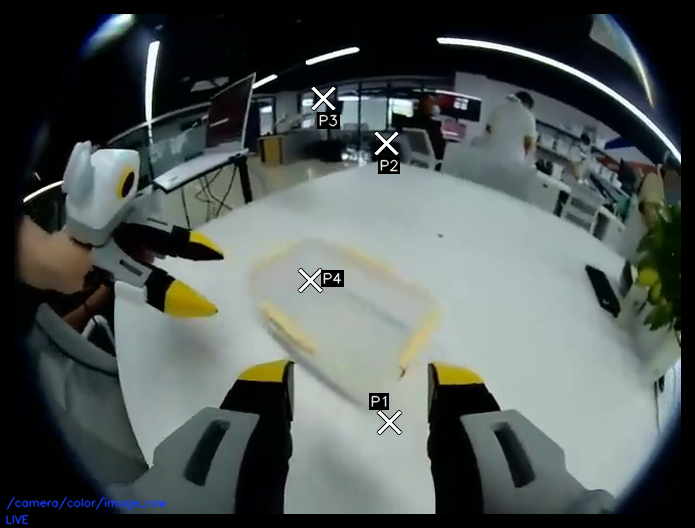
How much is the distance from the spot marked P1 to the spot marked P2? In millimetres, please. Roughly 4650 mm
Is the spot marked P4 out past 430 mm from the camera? Nope
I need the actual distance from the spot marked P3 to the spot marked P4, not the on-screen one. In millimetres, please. Roughly 5702 mm
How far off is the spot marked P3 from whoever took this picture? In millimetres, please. Roughly 4175 mm
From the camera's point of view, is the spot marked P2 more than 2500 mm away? Yep
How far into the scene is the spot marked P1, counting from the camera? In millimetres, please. Roughly 159 mm
